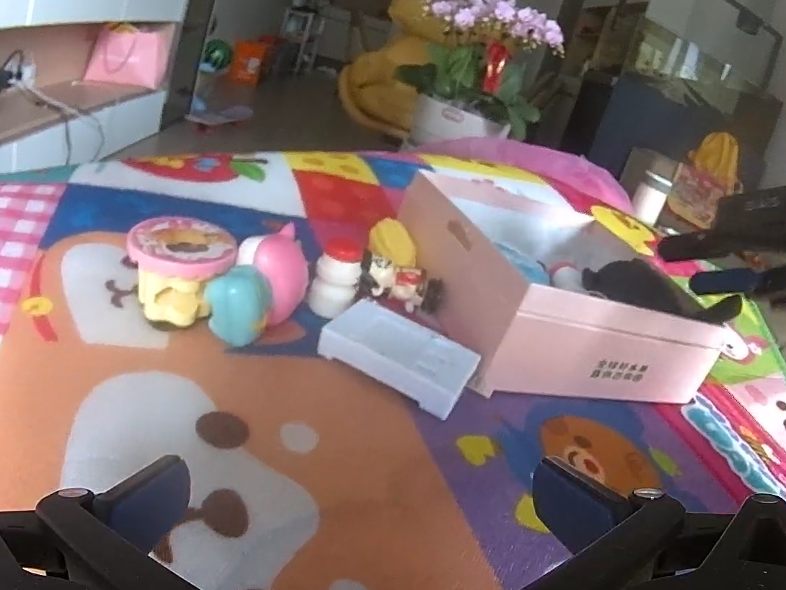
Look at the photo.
If the photo were rotated a quarter turn counterclockwise, would the pink cardboard box at pixel column 595, row 352 end up nearer the bottom or top?
A: top B: bottom
-> A
Told to pick the object farther right in the photo, which should the robot choose: the black plush toy or the red cap at pixel column 342, row 249?
A: the red cap B: the black plush toy
-> B
If the arm picks up the red cap at pixel column 342, row 249 and sets it down on the black plush toy, is its sideways motion in the image rightward?
A: no B: yes
-> B
